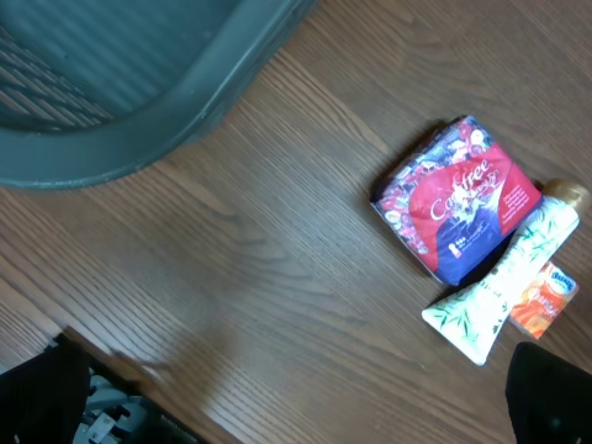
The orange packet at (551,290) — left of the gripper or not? nope
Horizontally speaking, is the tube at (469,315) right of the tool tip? yep
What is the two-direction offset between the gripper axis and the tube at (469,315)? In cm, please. 17.8 cm to the right, 18.8 cm down
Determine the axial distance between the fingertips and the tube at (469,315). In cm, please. 25.0 cm
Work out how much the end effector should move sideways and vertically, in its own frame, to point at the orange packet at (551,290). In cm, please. 27.8 cm to the right, 17.9 cm down
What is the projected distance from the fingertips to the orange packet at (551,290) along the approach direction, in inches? 11.0 in
